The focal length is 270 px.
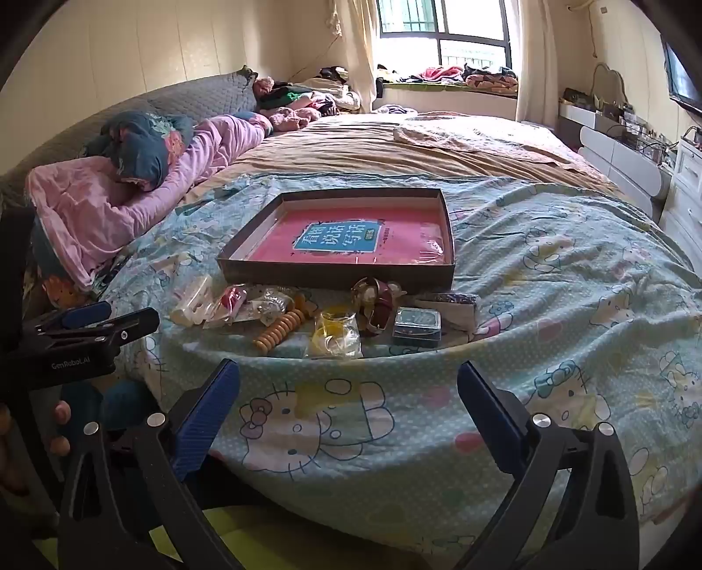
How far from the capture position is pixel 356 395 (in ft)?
0.690

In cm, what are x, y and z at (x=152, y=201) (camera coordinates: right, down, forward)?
(-55.5, -24.9, 58.4)

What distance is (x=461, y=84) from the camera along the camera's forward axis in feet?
6.582

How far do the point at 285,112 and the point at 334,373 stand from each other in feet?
6.227

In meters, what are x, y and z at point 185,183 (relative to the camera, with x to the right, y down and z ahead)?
(-0.547, -0.354, 0.735)

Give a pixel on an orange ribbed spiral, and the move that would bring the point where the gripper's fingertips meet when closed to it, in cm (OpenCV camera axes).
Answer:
(281, 330), offset (-6.8, 0.5, 13.2)

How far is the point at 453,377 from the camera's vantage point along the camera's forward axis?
20.5cm

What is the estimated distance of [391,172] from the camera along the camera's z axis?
612mm

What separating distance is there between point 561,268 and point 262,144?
1447 mm

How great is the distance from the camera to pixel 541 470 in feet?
0.137

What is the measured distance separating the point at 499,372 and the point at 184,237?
1.996 feet

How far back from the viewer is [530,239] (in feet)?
1.100

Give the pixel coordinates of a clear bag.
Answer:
[336,336]

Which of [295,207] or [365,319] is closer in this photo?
[365,319]

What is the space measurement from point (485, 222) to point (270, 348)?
360 mm

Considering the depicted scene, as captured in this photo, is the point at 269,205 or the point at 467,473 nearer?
the point at 467,473

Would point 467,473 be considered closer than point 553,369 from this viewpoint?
Yes

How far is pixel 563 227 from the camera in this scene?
343 millimetres

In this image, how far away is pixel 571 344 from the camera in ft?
0.658
